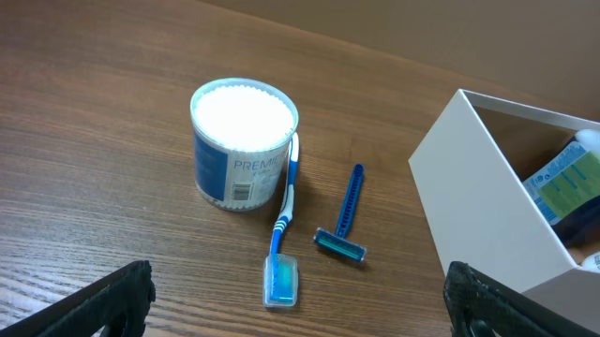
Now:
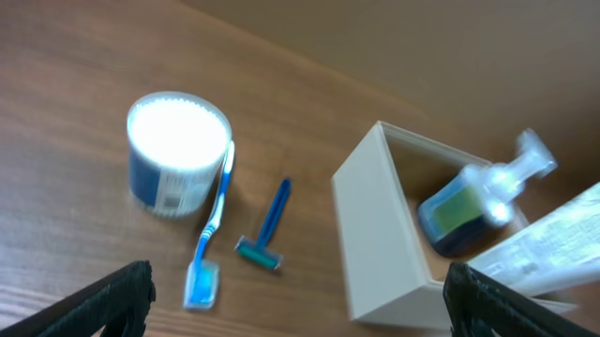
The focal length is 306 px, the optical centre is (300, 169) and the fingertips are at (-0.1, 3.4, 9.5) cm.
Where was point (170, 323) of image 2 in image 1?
[250, 324]
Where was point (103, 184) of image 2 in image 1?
[171, 181]
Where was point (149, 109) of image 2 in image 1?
[211, 97]
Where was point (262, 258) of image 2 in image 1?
[344, 251]
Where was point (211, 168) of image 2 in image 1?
[280, 151]
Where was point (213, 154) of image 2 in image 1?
[281, 134]
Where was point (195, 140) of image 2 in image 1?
[261, 121]
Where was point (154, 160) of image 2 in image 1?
[220, 142]
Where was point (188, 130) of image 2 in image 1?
[252, 112]
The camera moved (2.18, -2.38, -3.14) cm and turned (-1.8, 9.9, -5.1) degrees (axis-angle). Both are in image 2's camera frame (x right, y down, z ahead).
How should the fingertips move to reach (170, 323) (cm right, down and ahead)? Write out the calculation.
Match in image 1: (250, 324)
Lens distortion: small, but the shift is too small to rely on once the turn is undone
Depth ≈ 22.9 cm
Right of the camera ≈ -9.9 cm
Down from the camera ≈ 11.7 cm
Offset = (right, down, depth) - fingertips = (-9.9, 11.7, 22.9) - (-0.1, 3.4, 9.5) = (-9.8, 8.3, 13.4) cm
Between the fingers? no
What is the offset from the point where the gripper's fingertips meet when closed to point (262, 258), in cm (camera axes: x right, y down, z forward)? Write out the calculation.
Match in image 1: (344, 251)
Lens distortion: small
Without the rotation = (344, 251) rotated by (1.8, -9.9, 5.1) degrees = (284, 241)
Shift in x = 284 - 262 = 22 px
Pixels from centre = 284 - 300 = -16 px
Depth = (focal length × move right - pixels from centre × move ahead) / shift = (306 × 2.18 - (-16) × (-3.14)) / 22 = (667.08 - 50.24) / 22 = 616.84 / 22 = 28.0 cm
Right of the camera ≈ -3.5 cm
Down from the camera ≈ 8.3 cm
Offset = (right, down, depth) - fingertips = (-3.5, 8.3, 28.0) - (-0.1, 3.4, 9.5) = (-3.4, 4.9, 18.5) cm
Between the fingers? no
